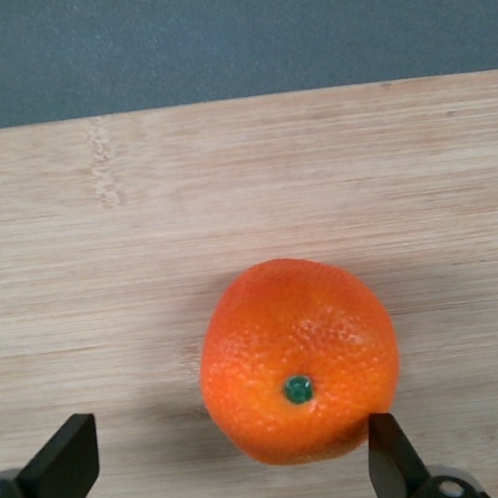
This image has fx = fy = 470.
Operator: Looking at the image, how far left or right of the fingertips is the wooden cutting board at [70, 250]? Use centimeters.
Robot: left by 6.7 centimeters
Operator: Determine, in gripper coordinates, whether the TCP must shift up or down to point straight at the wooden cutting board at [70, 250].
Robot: up
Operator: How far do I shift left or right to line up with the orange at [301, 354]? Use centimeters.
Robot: right by 2.2 centimeters
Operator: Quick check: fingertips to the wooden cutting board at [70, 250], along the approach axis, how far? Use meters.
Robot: 0.028 meters
